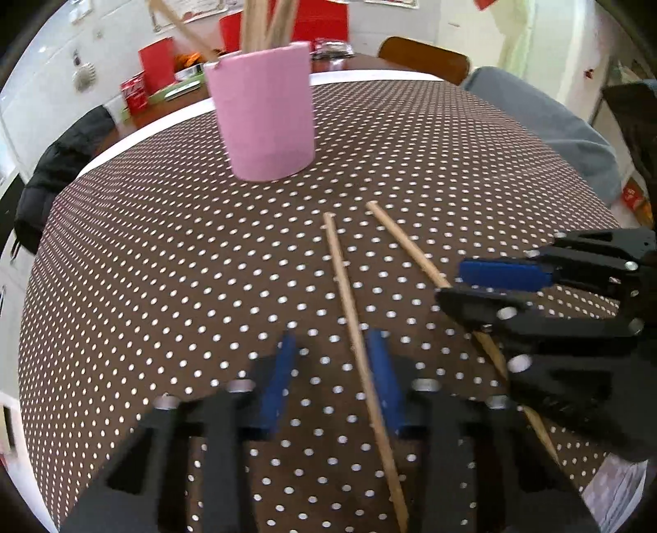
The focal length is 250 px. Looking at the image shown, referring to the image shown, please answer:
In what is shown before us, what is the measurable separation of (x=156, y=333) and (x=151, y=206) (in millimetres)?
133

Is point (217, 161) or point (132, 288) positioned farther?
point (217, 161)

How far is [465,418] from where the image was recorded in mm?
61

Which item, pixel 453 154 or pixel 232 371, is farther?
pixel 453 154

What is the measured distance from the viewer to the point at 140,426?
0.053 meters

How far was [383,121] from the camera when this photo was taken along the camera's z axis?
0.259m

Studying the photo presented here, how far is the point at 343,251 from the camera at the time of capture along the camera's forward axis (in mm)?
159

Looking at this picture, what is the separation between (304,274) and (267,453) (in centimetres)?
10.4

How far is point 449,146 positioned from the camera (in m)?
0.232

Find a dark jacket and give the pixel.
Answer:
(62,164)

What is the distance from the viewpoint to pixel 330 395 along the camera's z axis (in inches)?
4.53

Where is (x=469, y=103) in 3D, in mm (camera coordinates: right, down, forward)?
(257, -315, 333)

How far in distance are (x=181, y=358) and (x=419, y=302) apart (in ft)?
0.470

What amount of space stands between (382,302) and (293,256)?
62 millimetres

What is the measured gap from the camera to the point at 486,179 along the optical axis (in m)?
0.205

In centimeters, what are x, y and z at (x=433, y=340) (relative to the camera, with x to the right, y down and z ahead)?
(5.6, 3.7, 12.8)

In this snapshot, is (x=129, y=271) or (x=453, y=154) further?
(x=453, y=154)

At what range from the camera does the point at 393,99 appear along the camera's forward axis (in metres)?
0.305
